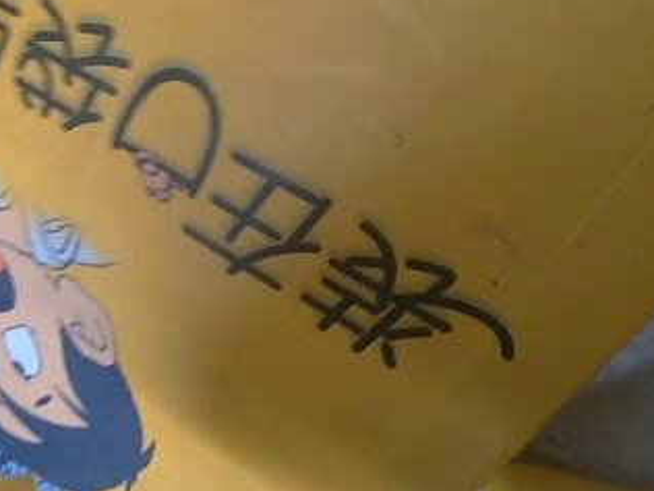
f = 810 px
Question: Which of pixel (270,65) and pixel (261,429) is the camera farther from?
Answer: Pixel (261,429).

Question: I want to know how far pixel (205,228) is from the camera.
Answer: 9.1 centimetres.

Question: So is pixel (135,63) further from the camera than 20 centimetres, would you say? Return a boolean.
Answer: False

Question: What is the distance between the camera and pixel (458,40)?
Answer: 7.0 centimetres.

